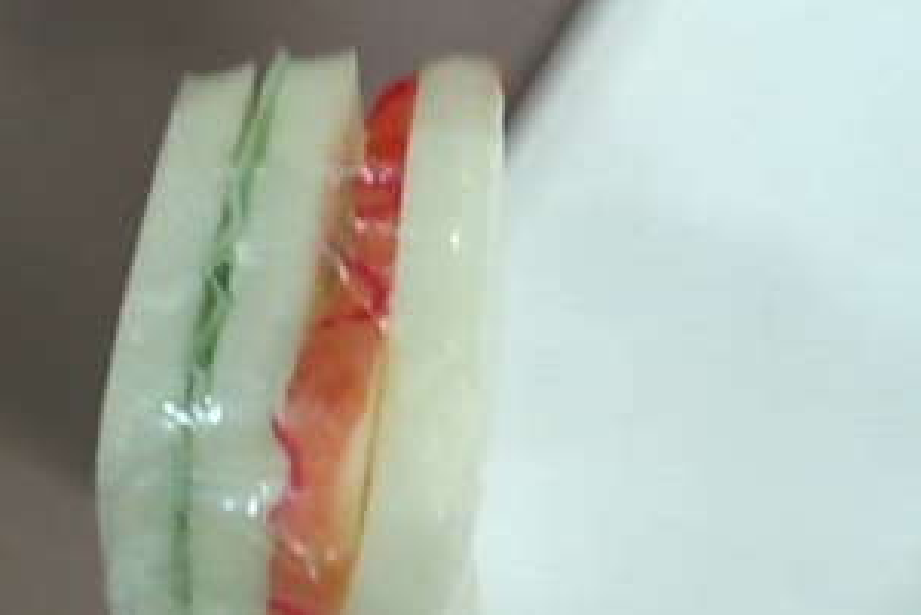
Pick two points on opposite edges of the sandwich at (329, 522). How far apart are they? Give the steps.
True size ≈ 4.0 cm
Edge pixels: (99, 501), (470, 536)
Size in the image = √((470 - 99)² + (536 - 501)²) = 373 px
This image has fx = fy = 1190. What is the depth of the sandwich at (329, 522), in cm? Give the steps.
Distance = focal length × true size / size in the image = 1190 × 4.0 / 373 = 12.8 cm
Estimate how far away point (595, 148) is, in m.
0.291
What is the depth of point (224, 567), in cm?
12.3
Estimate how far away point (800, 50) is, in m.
0.282
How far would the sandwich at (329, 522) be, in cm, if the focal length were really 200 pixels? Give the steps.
Distance = focal length × true size / size in the image = 200 × 4.0 / 373 = 2.1 cm
